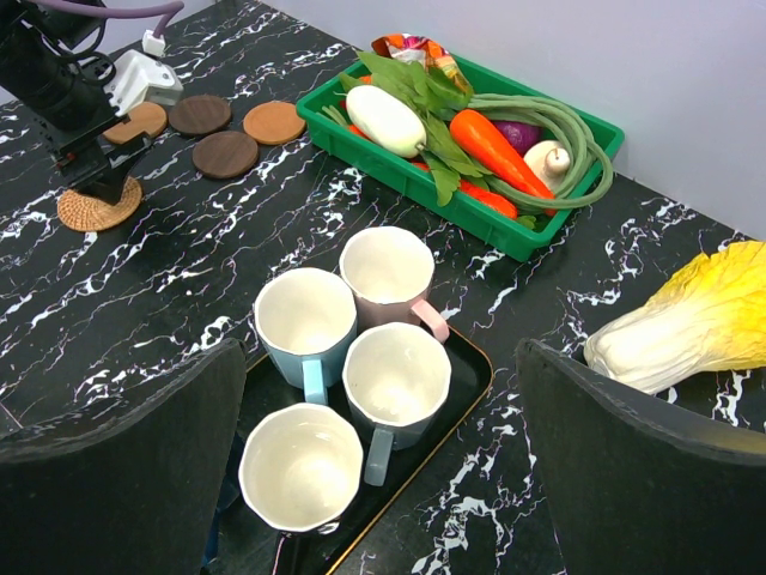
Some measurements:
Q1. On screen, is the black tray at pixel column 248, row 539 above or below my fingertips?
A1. below

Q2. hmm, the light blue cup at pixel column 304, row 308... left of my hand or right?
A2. left

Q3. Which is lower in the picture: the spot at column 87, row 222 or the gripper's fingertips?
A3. the gripper's fingertips

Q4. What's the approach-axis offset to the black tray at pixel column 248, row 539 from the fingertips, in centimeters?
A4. 1.2

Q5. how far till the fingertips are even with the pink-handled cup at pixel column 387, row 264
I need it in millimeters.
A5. 225

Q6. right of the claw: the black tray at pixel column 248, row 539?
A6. no

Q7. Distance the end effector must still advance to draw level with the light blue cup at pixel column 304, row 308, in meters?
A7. 0.169

